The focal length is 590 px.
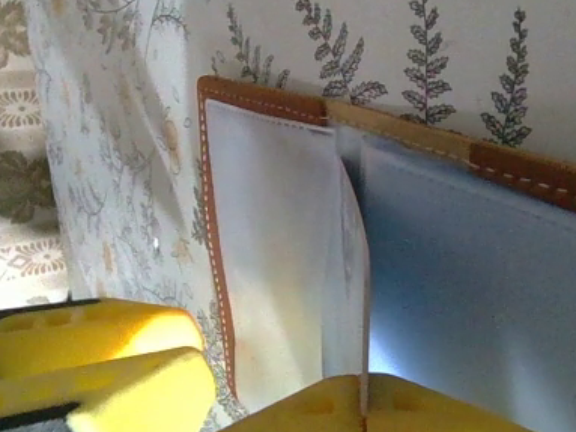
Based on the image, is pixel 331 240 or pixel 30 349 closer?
pixel 331 240

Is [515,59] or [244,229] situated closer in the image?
[515,59]

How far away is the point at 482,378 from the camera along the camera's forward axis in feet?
0.302

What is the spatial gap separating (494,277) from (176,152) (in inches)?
6.02

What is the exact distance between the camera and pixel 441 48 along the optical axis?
0.092 m

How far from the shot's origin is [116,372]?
15.3 centimetres

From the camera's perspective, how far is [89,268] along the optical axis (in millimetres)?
426

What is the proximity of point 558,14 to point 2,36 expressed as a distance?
564 millimetres

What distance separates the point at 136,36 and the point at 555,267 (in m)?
0.201

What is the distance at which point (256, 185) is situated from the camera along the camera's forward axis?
15.1cm

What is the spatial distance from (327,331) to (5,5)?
1.704 feet

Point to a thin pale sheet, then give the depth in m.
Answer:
(349,259), 0.119 m

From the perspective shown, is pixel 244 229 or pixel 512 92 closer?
pixel 512 92

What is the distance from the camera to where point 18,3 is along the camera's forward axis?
1.767 ft

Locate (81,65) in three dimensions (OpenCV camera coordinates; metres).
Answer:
(-0.111, -0.082, 0.328)

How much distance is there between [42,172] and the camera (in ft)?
1.896

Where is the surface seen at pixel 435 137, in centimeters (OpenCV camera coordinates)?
(2.4, -1.3, 9.5)

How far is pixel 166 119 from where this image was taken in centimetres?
22.0
